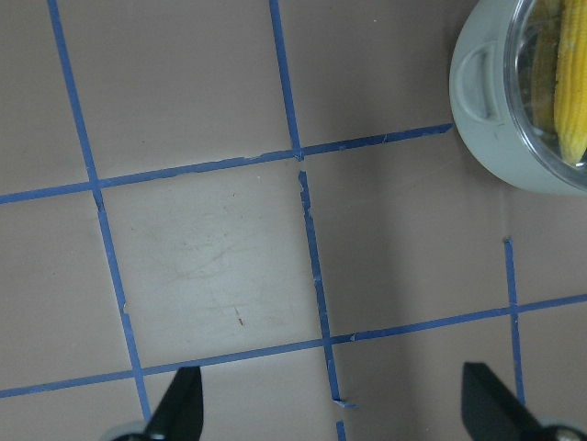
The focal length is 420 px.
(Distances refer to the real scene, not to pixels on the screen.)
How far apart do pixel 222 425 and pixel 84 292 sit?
24.4 cm

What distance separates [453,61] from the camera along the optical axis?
451 millimetres

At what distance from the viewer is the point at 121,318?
0.524 meters

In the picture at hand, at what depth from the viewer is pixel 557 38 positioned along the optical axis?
411 millimetres

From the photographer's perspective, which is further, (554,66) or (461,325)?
(461,325)

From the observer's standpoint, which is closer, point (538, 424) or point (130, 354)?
point (538, 424)

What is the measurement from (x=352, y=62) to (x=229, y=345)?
1.219 feet

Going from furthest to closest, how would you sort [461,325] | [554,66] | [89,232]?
[461,325] > [89,232] > [554,66]

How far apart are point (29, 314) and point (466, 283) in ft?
1.770

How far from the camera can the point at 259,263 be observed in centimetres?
51.8

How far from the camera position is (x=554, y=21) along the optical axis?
0.410 metres

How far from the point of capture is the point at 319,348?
53.9 cm

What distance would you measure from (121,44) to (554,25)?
45.0 centimetres

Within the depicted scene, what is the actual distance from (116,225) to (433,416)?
472 millimetres

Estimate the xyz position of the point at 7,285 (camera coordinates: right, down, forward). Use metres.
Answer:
(-0.344, 0.078, 0.512)

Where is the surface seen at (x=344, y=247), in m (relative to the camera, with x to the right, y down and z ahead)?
(0.062, 0.033, 0.519)

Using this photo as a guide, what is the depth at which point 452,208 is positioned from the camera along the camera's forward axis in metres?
0.515

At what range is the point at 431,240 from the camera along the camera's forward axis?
20.51 inches

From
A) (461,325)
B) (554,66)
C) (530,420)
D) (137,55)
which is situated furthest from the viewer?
(461,325)

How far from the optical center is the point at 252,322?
530 mm

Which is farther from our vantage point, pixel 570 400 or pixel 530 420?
pixel 570 400

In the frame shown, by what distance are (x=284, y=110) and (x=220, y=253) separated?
18.5 centimetres

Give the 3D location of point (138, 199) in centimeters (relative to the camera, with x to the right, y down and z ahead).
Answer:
(-18.2, -2.4, 50.1)
